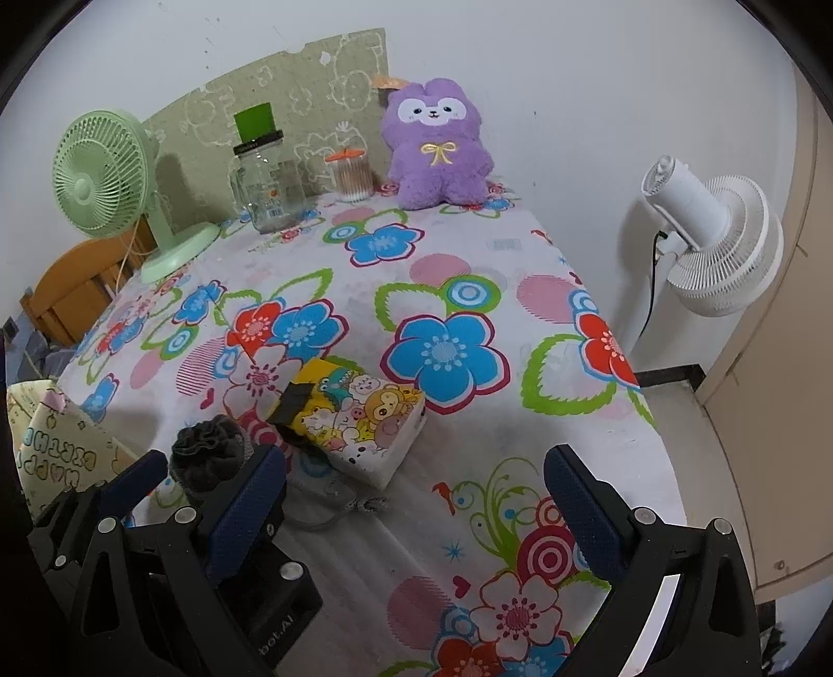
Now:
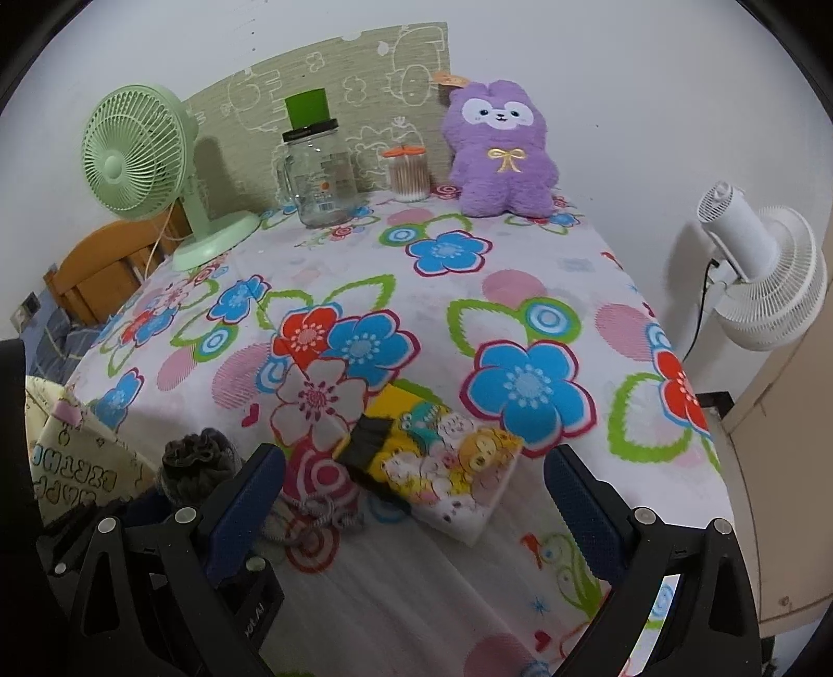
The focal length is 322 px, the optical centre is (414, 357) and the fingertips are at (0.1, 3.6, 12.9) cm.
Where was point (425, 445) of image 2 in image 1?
[338, 402]
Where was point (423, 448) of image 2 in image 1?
[336, 405]
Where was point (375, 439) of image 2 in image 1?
[299, 401]
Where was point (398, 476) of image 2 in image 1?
[314, 428]
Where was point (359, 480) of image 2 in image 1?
[289, 439]
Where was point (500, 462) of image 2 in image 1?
[401, 412]
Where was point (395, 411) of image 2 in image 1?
[317, 377]
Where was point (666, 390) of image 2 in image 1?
[587, 348]
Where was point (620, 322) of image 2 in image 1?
[543, 291]
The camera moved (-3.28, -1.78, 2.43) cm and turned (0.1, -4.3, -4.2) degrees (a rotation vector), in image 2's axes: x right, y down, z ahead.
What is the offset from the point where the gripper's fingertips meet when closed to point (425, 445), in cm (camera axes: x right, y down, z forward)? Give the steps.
Same point in image 1: (338, 402)
Lens distortion: small
Without the rotation = (338, 402) rotated by (-0.1, 4.3, 4.2) degrees = (360, 397)
Parallax in x = 360 - 425 = -65 px
Pixels from centre = 360 - 414 = -54 px
Depth = (focal length * move right - pixels from centre * move ahead) / parallax = (322 * (-3.28) - (-54) * 2.43) / (-65) = (-1056.16 - (-131.22)) / (-65) = -924.94 / (-65) = 14.2 cm
Right of the camera = (x - centre x) * depth / focal length = (425 - 414) * 14.2 / 322 = 0.5 cm
Down from the camera = (y - centre y) * depth / focal length = (445 - 357) * 14.2 / 322 = 3.9 cm
Offset = (right, down, depth) - fingertips = (0.5, 3.9, 14.2) - (0.1, 3.6, 12.9) = (0.4, 0.3, 1.3) cm
Is that point where the fingertips would close? maybe
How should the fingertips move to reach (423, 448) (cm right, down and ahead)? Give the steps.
Same point in image 1: (336, 405)
Lens distortion: small
Without the rotation = (336, 405) rotated by (-0.1, 4.3, 4.2) degrees = (358, 400)
Parallax in x = 358 - 423 = -65 px
Pixels from centre = 358 - 414 = -56 px
Depth = (focal length * move right - pixels from centre * move ahead) / parallax = (322 * (-3.28) - (-56) * 2.43) / (-65) = (-1056.16 - (-136.08)) / (-65) = -920.08 / (-65) = 14.2 cm
Right of the camera = (x - centre x) * depth / focal length = (423 - 414) * 14.2 / 322 = 0.4 cm
Down from the camera = (y - centre y) * depth / focal length = (448 - 357) * 14.2 / 322 = 4.0 cm
Offset = (right, down, depth) - fingertips = (0.4, 4.0, 14.2) - (0.1, 3.6, 12.9) = (0.3, 0.4, 1.3) cm
Is that point where the fingertips would close? maybe
